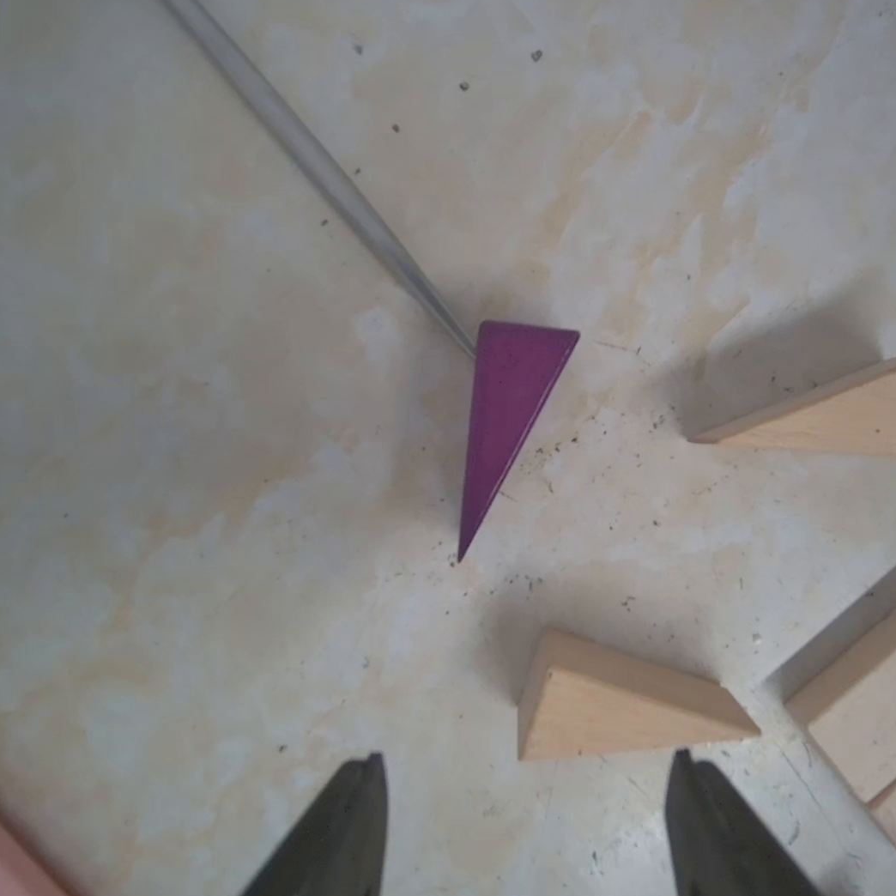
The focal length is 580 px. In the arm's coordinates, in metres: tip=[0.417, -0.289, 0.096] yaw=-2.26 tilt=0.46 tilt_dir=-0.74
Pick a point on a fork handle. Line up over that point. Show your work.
Fork handle: at (283, 128)
Spot straight below the gripper: (495, 615)
Offset right in the picture ≈ -0.061 m
Offset up in the picture ≈ 0.132 m
Picture right, in the arm's axes = (cos(yaw), sin(yaw)) = (cos(-2.26), sin(-2.26)) = (-0.636, -0.772)
Picture up, in the arm's axes = (-sin(yaw), cos(yaw)) = (0.772, -0.636)
Move = offset right × picture right + offset up × picture up = -0.061 × (-0.636, -0.772) + 0.132 × (0.772, -0.636) = (0.141, -0.037) m
Goal = tip + move = (0.417, -0.289) + (0.141, -0.037) = (0.558, -0.326) m
Distance to move = √(0.141² + (-0.037)²) = 0.146 m
Lined up before the move (within 0.02 m)? 0.146 ≥ 0.02, so no
